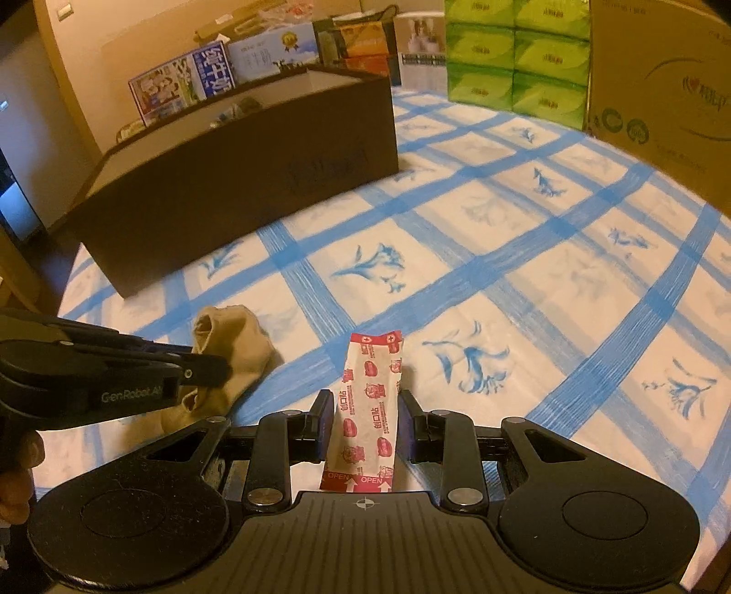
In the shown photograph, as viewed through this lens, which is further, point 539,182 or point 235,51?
point 235,51

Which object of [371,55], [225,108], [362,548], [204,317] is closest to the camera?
[362,548]

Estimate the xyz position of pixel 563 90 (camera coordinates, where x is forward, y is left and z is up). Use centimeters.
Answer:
(39.7, -32.5, 36.8)

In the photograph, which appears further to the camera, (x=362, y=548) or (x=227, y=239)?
(x=227, y=239)

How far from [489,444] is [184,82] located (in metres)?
1.013

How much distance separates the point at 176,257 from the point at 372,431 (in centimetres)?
27.8

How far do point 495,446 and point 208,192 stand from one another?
0.305 m

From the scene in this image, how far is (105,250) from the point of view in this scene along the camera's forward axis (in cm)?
25.5

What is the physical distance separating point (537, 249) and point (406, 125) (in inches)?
13.00

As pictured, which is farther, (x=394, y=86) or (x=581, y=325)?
(x=394, y=86)

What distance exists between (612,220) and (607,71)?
295 mm

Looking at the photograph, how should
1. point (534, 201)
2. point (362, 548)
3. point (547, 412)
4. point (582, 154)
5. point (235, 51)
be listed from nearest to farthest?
1. point (362, 548)
2. point (547, 412)
3. point (534, 201)
4. point (582, 154)
5. point (235, 51)

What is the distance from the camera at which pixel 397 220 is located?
30.4cm

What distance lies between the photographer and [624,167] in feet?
1.078

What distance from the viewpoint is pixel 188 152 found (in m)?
0.245

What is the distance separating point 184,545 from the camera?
0.040 metres

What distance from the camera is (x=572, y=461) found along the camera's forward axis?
0.062 meters

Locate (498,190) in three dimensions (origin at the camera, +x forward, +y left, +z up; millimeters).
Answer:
(319, -139, 131)

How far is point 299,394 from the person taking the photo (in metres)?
0.205

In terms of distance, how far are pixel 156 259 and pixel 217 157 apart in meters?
0.118

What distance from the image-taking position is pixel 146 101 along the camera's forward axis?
62.8 centimetres

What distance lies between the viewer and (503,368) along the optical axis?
19.5cm

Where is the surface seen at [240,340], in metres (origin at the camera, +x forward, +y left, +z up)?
(0.209, 0.080, -0.016)
